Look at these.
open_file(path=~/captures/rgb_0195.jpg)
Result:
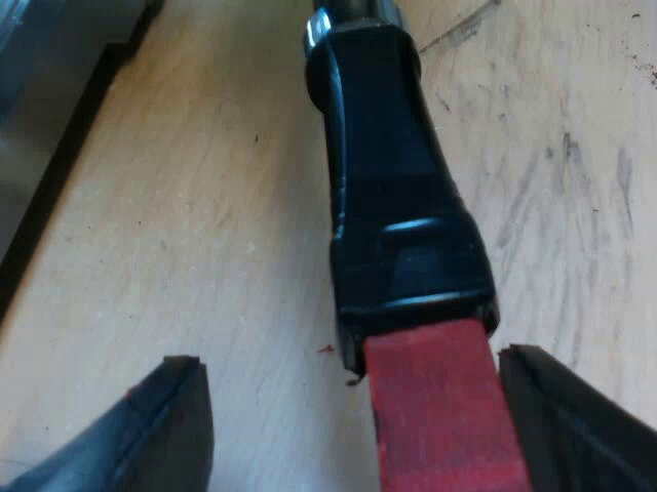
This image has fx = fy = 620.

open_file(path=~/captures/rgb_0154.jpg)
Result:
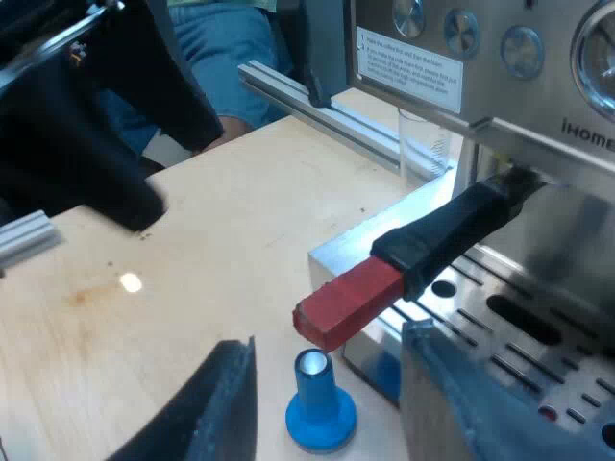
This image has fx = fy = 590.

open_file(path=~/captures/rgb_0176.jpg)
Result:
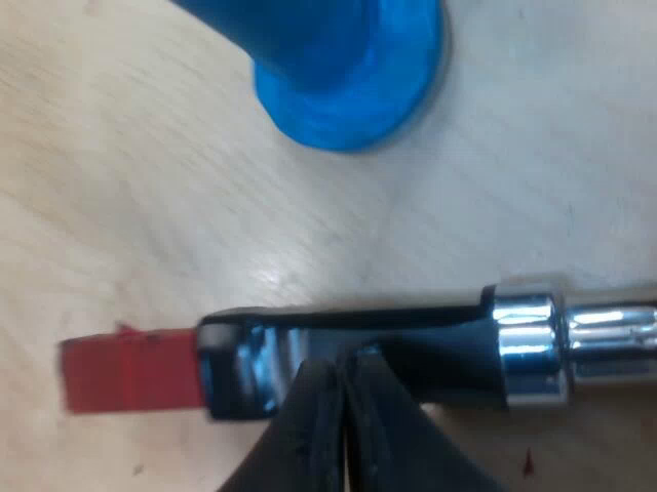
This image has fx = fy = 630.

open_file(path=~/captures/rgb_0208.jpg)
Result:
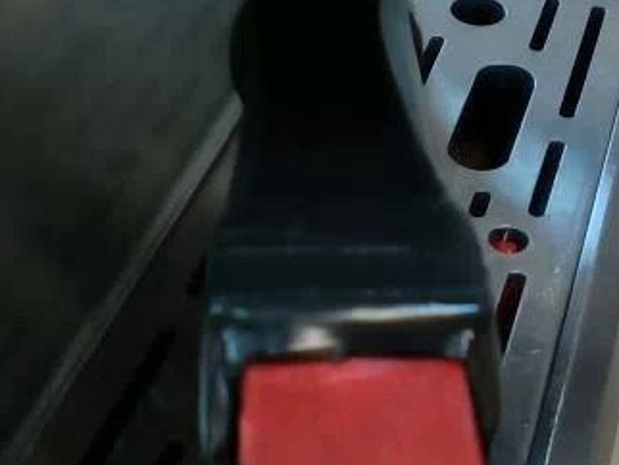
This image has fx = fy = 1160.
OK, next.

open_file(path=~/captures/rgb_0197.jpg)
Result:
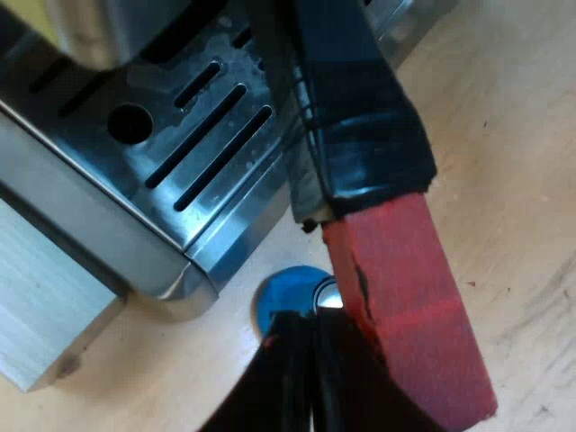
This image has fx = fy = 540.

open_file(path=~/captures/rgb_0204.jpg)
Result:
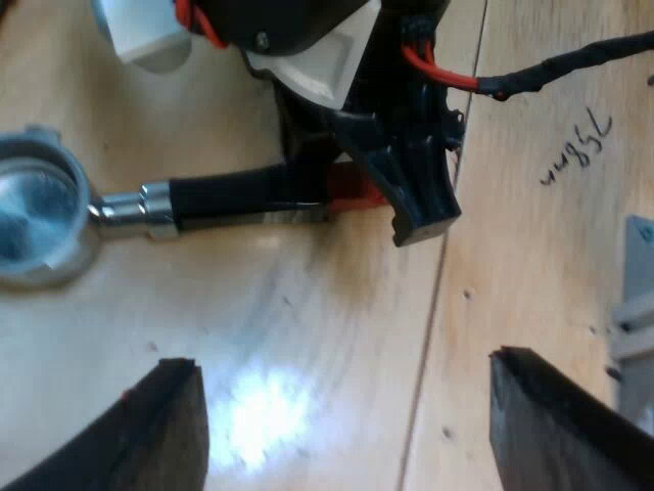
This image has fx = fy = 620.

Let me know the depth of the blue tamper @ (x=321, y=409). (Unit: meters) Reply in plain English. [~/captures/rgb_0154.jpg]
Measured from the camera, the blue tamper @ (x=321, y=409) is 0.391 meters away.
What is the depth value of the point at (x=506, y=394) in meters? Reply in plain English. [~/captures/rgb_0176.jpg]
From where the picture was taken, the point at (x=506, y=394) is about 0.118 meters away.
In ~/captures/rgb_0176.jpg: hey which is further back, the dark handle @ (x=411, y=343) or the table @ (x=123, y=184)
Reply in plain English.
Of the dark handle @ (x=411, y=343) and the table @ (x=123, y=184), the more distant from the viewpoint is the table.
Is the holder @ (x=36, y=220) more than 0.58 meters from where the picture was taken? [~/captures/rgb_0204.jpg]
no
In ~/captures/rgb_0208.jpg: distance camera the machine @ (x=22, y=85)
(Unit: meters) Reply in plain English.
The distance from the camera to the machine @ (x=22, y=85) comes out to 0.232 meters.
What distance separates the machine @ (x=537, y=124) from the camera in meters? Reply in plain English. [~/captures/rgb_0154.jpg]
Measured from the camera, the machine @ (x=537, y=124) is 0.246 meters away.
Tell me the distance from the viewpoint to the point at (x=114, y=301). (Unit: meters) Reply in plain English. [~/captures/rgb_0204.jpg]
In camera coordinates, the point at (x=114, y=301) has a depth of 0.280 meters.
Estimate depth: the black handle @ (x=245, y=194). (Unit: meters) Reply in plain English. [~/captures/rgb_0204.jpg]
The z-distance from the camera to the black handle @ (x=245, y=194) is 0.286 meters.
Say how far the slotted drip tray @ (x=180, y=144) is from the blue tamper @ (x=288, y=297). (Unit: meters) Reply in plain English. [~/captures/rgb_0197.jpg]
Straight-line distance, the slotted drip tray @ (x=180, y=144) to the blue tamper @ (x=288, y=297): 0.092 meters.
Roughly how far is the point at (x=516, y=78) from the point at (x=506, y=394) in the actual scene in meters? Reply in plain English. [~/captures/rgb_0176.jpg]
The real-world distance between the point at (x=516, y=78) and the point at (x=506, y=394) is approximately 0.070 meters.
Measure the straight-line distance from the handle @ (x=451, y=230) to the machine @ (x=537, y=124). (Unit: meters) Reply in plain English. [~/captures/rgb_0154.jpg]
Measured point to point, the handle @ (x=451, y=230) and the machine @ (x=537, y=124) are 0.058 meters apart.
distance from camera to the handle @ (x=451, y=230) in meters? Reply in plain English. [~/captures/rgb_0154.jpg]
From where the picture was taken, the handle @ (x=451, y=230) is about 0.268 meters away.
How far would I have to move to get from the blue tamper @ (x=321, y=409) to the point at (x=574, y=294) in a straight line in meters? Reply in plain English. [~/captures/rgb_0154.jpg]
A straight line from the blue tamper @ (x=321, y=409) to the point at (x=574, y=294) would be 0.194 meters long.
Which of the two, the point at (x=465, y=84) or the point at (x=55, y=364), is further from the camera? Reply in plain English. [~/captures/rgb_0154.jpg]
Of the point at (x=465, y=84) and the point at (x=55, y=364), the one sitting further away is the point at (x=55, y=364).
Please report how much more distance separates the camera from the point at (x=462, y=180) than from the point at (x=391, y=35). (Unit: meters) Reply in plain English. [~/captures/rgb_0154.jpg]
Subtracting the depth of the point at (x=391, y=35) from that of the point at (x=462, y=180) gives 0.168 meters.
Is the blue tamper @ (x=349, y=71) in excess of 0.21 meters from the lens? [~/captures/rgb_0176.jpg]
no
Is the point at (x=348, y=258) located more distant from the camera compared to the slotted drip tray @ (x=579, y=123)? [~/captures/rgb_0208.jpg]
no
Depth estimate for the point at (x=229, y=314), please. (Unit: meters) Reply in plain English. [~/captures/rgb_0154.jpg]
The depth of the point at (x=229, y=314) is 0.513 meters.
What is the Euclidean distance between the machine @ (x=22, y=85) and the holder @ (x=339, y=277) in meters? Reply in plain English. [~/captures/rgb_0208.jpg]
In the real scene, the machine @ (x=22, y=85) and the holder @ (x=339, y=277) are separated by 0.145 meters, point to point.
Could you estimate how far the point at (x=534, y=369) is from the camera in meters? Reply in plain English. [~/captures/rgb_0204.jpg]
Along the camera's viewing axis, the point at (x=534, y=369) is 0.104 meters out.
